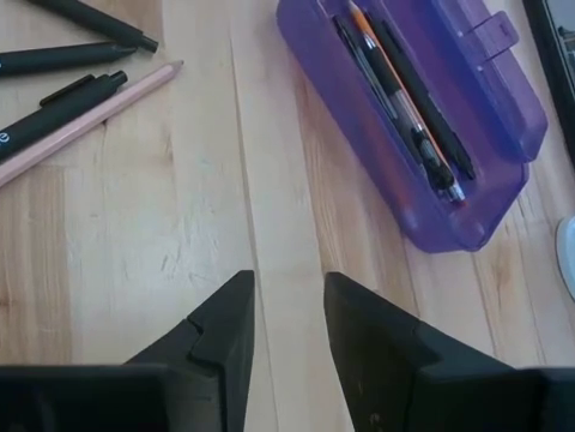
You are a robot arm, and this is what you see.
Q: If the image is split into two equal columns numbered 0 and 1 from the right, which holds the purple supply box at (457,40), column 1 or column 0?
A: column 0
Q: If every pixel's x were replaced by width minus x, which side would the black pen at (73,101) land on, left or right?
A: right
Q: Would tapping the black pen at (73,101) from the right move it closer to the middle of the image?
A: no
Q: Does the left half of the photo contain less or more of the purple supply box at (457,40) than the right half?
A: less
